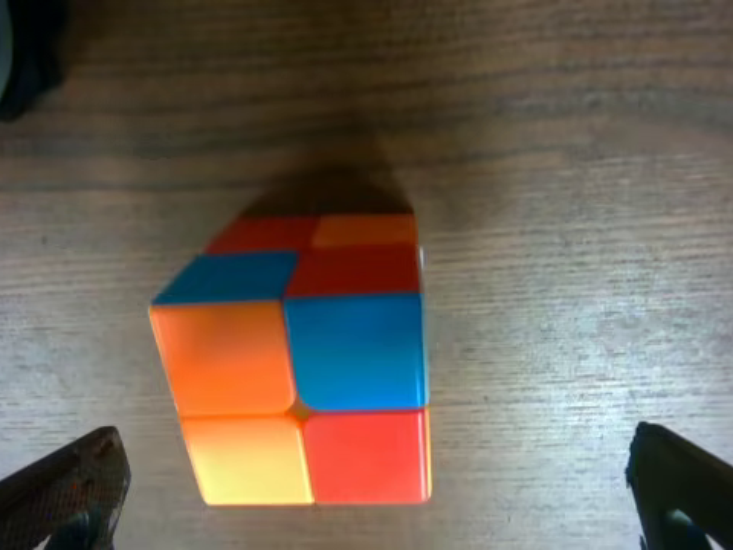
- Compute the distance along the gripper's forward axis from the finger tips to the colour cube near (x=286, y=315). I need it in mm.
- 5 millimeters
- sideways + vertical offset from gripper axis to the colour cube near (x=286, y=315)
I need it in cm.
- left by 1.4 centimeters; up by 2.7 centimeters
